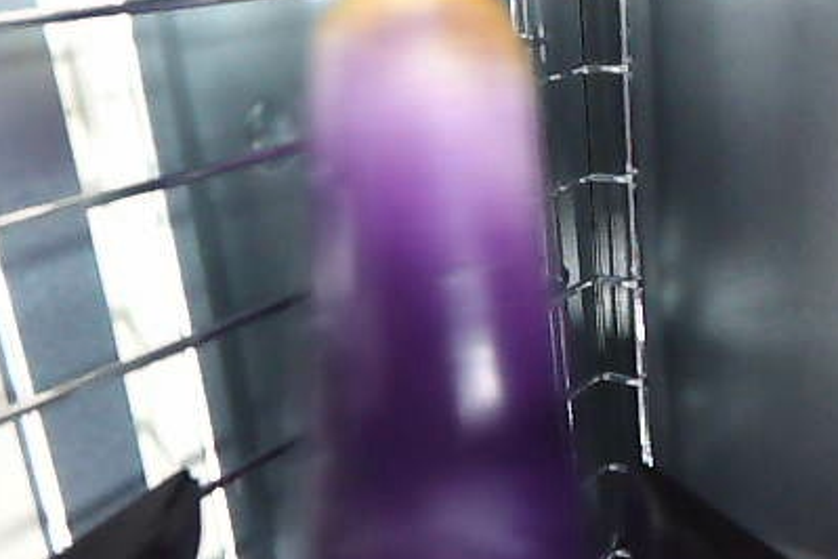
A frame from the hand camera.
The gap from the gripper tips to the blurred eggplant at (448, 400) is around 2.1 centimetres.
